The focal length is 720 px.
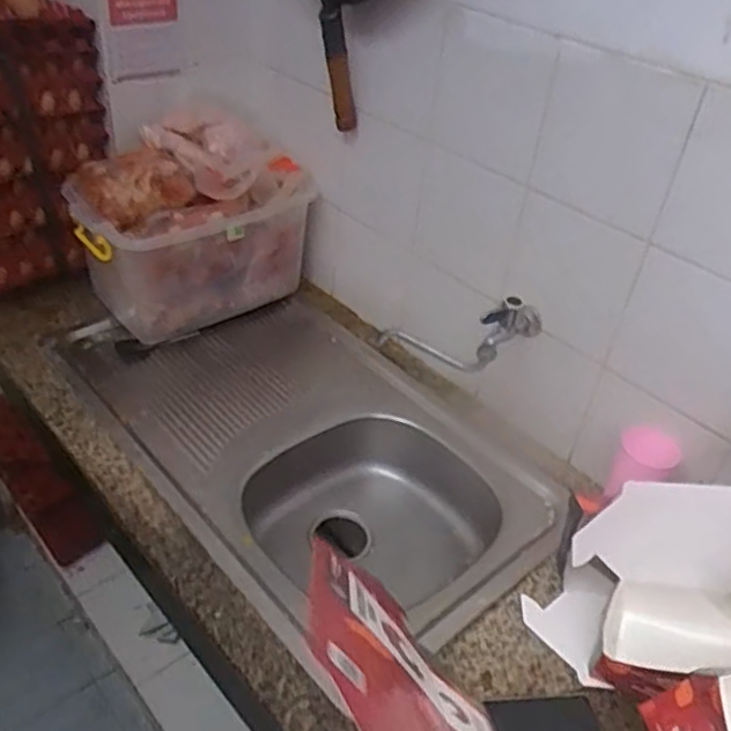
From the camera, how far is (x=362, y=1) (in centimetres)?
113.8

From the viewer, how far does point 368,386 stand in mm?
1401

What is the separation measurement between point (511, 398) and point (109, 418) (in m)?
0.680

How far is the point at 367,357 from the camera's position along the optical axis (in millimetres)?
1442

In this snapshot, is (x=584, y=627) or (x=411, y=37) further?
(x=411, y=37)

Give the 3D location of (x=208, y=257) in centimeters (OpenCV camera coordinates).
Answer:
(-29.3, -20.2, 135.0)

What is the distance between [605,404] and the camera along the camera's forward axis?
109.9cm

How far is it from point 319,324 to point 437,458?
400 millimetres

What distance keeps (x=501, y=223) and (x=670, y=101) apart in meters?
0.371

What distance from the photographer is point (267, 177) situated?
1.357 m

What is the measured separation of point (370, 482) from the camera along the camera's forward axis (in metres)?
1.312

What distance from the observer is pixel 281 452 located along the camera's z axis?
1193 mm

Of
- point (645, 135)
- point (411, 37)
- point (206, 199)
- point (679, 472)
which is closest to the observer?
point (645, 135)

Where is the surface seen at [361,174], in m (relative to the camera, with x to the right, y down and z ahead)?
(-0.008, -0.361, 1.365)

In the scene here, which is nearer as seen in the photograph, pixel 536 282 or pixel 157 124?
pixel 536 282

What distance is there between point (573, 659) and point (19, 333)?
44.68 inches

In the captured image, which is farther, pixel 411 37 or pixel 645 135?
pixel 411 37

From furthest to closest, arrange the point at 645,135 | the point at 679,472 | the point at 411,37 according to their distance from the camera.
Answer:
the point at 411,37 → the point at 679,472 → the point at 645,135

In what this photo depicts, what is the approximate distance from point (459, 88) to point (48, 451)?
1140 mm

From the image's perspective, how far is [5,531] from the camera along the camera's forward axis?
1.977m

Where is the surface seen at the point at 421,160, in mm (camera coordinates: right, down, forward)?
(97, -357, 1256)

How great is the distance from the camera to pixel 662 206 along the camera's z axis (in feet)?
3.009

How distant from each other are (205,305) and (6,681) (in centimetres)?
111.0
